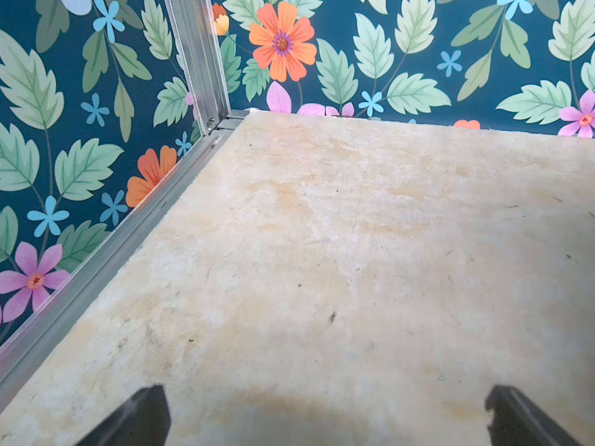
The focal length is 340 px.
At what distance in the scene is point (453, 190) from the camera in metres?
0.32

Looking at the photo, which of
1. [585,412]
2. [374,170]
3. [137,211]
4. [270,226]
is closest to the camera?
[585,412]

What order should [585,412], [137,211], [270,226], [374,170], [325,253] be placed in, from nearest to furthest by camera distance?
[585,412] → [325,253] → [270,226] → [374,170] → [137,211]

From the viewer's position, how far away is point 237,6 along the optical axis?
399mm

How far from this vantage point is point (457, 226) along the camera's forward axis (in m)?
0.28

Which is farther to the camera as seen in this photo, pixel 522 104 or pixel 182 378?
pixel 522 104

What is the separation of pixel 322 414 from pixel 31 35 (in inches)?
12.89

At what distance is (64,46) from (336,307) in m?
0.30

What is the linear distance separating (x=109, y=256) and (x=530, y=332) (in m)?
0.34

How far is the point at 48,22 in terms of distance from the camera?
286 mm

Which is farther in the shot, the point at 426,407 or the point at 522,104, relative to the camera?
the point at 522,104

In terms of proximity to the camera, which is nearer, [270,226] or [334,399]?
[334,399]

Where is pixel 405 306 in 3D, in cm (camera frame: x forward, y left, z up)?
(22.8, -7.4, -5.3)

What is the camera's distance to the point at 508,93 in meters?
0.38

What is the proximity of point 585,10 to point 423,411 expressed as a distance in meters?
0.40

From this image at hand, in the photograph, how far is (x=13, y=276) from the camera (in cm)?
29.1

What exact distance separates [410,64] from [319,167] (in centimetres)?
16.4

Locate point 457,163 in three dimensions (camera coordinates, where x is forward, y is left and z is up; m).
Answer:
(0.352, -0.174, 0.061)

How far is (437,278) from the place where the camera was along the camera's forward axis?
0.24 m

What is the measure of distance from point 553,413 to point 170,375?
21.5 centimetres

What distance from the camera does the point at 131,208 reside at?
15.26 inches

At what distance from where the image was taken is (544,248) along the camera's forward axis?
25.2 cm

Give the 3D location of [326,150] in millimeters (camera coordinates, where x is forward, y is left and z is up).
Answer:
(394, -35, 79)
